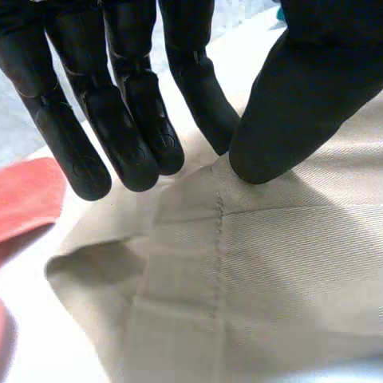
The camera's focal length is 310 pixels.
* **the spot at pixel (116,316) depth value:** 0.18 m
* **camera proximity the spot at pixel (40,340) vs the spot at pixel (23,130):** the spot at pixel (40,340)
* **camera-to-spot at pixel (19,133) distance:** 0.59 m
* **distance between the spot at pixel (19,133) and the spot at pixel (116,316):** 0.53 m
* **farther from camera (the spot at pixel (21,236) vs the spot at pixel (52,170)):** the spot at pixel (52,170)
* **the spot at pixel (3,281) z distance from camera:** 0.26 m
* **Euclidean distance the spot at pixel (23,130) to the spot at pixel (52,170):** 0.30 m
